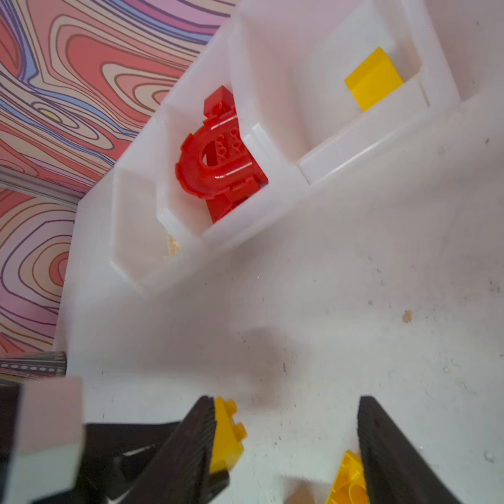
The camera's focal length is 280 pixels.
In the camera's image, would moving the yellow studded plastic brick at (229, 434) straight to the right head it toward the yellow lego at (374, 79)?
yes

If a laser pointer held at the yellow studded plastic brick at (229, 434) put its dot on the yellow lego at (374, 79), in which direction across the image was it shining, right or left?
right

